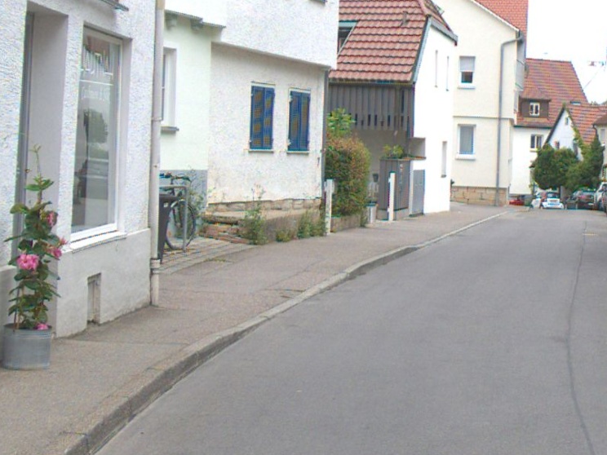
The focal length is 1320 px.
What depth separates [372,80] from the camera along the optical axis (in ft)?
128

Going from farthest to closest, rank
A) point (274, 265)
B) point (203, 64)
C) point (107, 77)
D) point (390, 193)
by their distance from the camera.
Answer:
point (390, 193)
point (203, 64)
point (274, 265)
point (107, 77)

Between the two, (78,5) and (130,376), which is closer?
(130,376)

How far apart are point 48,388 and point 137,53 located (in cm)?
466

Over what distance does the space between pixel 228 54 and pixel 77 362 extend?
13776 millimetres

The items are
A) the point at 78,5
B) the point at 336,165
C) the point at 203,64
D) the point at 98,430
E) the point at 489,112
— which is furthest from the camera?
the point at 489,112

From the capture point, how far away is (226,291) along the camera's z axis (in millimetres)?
15208

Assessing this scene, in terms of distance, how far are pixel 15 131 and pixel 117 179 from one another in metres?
3.32

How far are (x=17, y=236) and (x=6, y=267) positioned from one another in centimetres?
30

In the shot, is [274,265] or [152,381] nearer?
[152,381]

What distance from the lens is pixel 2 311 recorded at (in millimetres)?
8554

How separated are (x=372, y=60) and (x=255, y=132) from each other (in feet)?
55.0

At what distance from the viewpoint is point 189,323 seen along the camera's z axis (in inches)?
479

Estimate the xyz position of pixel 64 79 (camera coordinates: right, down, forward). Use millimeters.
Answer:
(-1761, -1044, 9884)

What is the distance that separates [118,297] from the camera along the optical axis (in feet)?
38.2

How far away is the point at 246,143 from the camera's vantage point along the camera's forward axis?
23138 mm

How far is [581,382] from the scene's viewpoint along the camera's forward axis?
9401 millimetres

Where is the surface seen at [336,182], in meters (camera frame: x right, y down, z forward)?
(0.72, -0.93, 28.51)

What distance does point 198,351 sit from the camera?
10070 millimetres

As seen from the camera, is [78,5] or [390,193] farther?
[390,193]

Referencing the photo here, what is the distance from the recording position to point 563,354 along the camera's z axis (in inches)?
425

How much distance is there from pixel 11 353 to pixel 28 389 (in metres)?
0.57

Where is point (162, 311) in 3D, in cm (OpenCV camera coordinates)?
(-134, 76, 1289)
